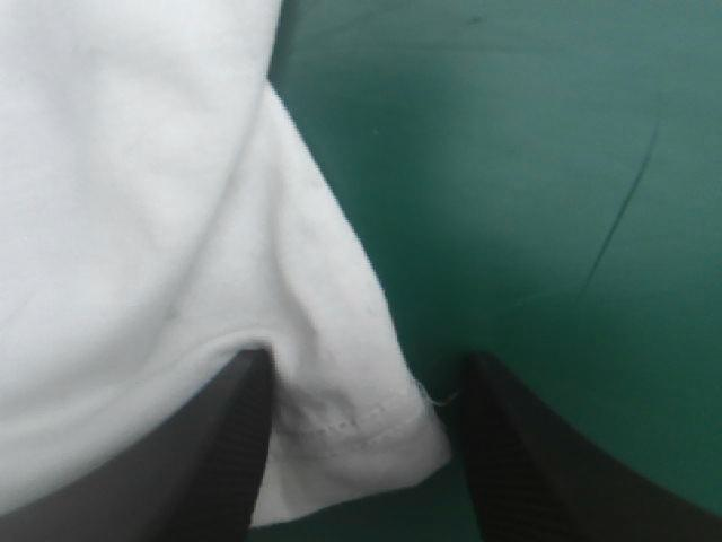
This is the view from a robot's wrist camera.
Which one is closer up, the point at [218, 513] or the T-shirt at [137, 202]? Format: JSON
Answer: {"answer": "point at [218, 513]"}
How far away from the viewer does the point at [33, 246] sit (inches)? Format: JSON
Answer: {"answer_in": 4.2}
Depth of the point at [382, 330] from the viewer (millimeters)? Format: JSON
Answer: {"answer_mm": 113}
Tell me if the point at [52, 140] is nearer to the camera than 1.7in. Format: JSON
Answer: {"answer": false}
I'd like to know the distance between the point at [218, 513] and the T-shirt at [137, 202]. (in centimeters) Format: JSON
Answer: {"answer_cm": 5.7}
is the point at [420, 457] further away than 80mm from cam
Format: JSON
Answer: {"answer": true}
